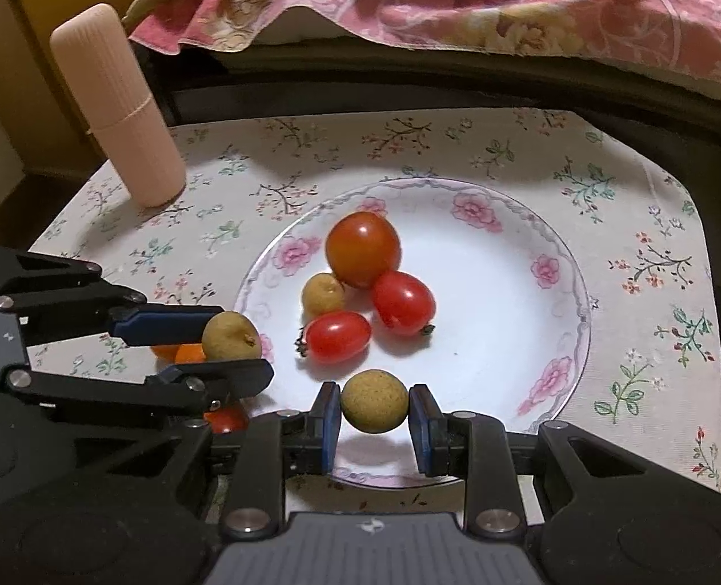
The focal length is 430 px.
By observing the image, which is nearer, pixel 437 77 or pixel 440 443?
pixel 440 443

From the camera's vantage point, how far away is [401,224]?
262 mm

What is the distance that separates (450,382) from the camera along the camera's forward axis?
0.670ft

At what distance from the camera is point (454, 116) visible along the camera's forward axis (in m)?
0.298

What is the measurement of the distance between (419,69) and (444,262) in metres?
0.166

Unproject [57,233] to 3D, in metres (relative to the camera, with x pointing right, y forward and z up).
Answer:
(-0.319, 0.362, 0.062)

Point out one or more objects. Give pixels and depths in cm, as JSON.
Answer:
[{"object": "red tomatoes", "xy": [363, 249], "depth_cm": 22.2}, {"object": "white flower-rimmed plate", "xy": [488, 219], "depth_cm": 24.0}, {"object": "floral tablecloth", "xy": [625, 185], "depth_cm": 25.3}]

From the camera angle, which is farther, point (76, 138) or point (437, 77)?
point (76, 138)

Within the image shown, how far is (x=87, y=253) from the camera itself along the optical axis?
0.334 meters

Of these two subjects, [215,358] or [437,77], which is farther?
[437,77]

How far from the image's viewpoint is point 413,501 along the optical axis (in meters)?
0.179

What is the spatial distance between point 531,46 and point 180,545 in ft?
0.958

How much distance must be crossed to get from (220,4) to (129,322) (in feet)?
0.981

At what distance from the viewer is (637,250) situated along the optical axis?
230 mm

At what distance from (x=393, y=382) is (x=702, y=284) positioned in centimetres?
21.3

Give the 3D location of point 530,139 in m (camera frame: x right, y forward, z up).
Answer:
(0.123, 0.279, 0.112)

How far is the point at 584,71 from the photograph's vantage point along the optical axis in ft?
0.808

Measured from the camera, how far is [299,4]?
0.787 ft
